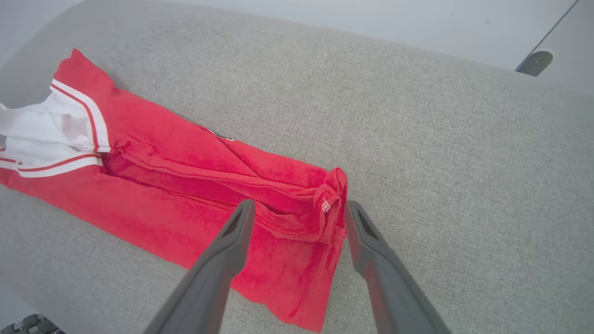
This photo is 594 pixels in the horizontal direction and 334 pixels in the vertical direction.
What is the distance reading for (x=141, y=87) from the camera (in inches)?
12.22

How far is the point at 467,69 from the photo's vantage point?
0.295m

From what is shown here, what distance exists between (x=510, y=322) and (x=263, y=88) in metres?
0.332

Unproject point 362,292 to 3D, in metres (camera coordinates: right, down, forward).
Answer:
(0.056, 0.109, 0.193)

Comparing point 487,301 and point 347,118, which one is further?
point 347,118

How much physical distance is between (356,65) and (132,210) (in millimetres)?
311

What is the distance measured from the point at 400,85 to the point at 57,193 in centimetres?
42.4

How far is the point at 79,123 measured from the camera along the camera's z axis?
259 mm

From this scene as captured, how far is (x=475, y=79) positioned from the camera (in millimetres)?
287

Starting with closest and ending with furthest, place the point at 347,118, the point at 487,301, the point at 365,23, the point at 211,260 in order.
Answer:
the point at 211,260 → the point at 487,301 → the point at 347,118 → the point at 365,23

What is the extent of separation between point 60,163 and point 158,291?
18.8 cm

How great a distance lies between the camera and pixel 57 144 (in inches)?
9.98

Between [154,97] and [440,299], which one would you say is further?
[154,97]

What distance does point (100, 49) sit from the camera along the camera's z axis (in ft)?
1.211

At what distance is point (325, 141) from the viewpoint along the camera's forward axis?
24.8 centimetres

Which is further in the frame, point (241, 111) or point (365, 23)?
point (365, 23)

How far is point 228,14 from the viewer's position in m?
0.372

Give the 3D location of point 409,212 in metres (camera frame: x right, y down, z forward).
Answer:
(0.106, 0.045, 0.214)

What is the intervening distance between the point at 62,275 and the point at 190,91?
251 millimetres

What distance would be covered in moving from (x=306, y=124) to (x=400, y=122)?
105 millimetres

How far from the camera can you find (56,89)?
0.886 feet

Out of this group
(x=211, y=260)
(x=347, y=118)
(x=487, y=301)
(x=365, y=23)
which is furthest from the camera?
(x=365, y=23)

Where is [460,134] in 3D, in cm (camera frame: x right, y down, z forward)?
(17.8, -3.3, 24.6)
